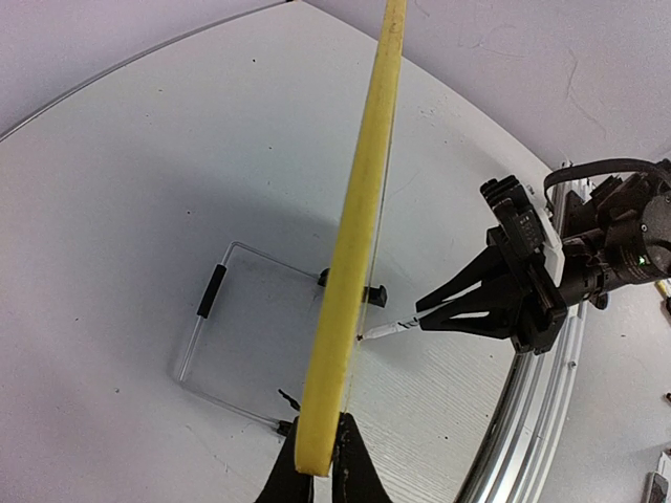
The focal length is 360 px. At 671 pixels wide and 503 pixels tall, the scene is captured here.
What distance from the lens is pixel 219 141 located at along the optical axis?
1.394 ft

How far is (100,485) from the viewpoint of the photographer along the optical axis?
0.214 meters

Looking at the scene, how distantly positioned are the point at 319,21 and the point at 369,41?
4.57 inches

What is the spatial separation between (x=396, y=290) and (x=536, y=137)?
54.1 cm

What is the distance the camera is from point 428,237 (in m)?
0.445

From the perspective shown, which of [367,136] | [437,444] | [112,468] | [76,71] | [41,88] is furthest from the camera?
[76,71]

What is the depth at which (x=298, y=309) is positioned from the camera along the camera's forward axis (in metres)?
0.350

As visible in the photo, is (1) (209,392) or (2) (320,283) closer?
(1) (209,392)

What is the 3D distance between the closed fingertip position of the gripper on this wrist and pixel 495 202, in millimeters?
160

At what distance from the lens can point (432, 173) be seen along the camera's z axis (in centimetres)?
50.9

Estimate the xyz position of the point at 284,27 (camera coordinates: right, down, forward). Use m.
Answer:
(-0.082, -0.427, 0.610)

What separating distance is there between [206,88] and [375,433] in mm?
491

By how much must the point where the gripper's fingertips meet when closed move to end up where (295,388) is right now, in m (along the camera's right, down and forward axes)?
(-0.029, 0.080, 0.217)

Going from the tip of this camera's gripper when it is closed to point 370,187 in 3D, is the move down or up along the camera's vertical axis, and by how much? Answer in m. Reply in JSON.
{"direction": "up", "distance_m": 0.062}

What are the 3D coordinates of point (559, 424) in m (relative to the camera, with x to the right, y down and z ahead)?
(0.299, 0.231, 0.351)

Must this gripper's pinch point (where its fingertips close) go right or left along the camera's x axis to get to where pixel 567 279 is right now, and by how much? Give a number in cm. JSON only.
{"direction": "right", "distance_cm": 18.5}

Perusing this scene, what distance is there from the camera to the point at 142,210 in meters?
0.350

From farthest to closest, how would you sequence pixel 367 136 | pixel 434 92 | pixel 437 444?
pixel 434 92
pixel 437 444
pixel 367 136

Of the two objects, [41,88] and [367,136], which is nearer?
[367,136]

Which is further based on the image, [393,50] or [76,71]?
[76,71]

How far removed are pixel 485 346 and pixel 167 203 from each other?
0.404 metres

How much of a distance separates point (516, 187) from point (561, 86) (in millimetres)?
586

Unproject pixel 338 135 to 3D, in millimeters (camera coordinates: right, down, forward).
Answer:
(17, -155, 489)

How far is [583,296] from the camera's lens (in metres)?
0.234

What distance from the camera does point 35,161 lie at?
1.094 ft

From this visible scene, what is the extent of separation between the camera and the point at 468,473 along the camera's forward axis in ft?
1.009

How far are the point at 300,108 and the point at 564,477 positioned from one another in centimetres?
62.7
